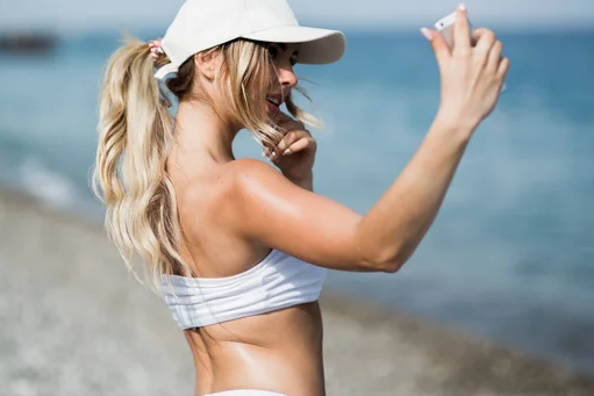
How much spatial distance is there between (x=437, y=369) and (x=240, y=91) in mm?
5796

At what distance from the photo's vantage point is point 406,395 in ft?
23.5

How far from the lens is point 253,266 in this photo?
7.90 ft

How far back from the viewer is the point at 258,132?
8.12 ft

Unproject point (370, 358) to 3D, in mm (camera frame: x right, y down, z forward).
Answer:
(626, 1372, 8075)

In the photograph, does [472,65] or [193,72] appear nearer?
[472,65]

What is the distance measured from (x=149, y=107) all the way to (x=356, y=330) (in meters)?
6.59

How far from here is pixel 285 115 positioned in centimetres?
270

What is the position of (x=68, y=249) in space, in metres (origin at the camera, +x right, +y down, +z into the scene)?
(-2.83, 0.63, 11.57)

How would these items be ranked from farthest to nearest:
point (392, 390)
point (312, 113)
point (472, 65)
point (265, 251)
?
point (392, 390) → point (312, 113) → point (265, 251) → point (472, 65)

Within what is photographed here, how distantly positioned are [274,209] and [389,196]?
1.18 ft

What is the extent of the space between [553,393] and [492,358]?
36.3 inches

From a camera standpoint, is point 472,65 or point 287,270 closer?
point 472,65

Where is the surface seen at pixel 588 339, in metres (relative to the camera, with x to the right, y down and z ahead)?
(2.71, 1.32, 8.83)

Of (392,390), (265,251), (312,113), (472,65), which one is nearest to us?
(472,65)

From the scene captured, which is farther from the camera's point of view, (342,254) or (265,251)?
(265,251)

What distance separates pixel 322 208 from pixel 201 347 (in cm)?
78

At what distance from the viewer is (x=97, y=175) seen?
2.74 metres

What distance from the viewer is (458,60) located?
1807 mm

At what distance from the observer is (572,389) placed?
7.36 metres

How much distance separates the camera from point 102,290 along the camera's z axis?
9664 mm

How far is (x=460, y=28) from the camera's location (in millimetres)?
1796

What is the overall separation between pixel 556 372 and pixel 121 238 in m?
5.95
